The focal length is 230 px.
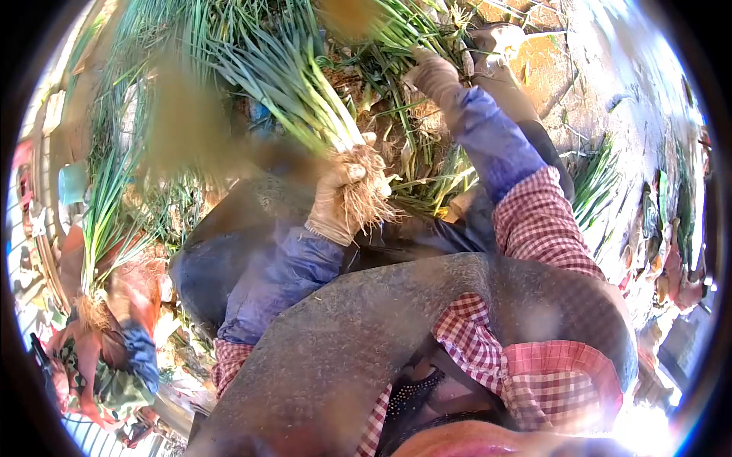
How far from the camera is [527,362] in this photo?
0.342ft

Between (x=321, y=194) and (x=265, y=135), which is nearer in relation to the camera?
(x=321, y=194)

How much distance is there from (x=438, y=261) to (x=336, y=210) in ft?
0.465

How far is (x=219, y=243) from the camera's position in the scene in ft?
1.064

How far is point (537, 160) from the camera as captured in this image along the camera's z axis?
25.9 centimetres

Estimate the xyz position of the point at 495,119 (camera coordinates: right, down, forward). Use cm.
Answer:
(20.5, -17.4, 29.3)

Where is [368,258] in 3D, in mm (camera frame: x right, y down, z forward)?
(7, 49, 400)

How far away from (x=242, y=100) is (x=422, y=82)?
0.490 meters

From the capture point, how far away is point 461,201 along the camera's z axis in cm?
45.7

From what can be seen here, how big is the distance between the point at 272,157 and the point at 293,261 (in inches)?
16.55

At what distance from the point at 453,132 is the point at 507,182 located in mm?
121

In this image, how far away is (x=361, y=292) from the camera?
0.235m

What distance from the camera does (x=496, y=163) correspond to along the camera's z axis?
291mm

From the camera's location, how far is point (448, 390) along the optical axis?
0.466 ft

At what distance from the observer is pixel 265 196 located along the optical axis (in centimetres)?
63.8

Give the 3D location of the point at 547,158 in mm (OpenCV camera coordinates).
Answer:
(342, -134, 321)

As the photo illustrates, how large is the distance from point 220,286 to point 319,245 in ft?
0.566

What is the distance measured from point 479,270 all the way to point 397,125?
511mm

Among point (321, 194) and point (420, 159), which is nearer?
point (321, 194)

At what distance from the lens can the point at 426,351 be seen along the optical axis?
0.556 feet
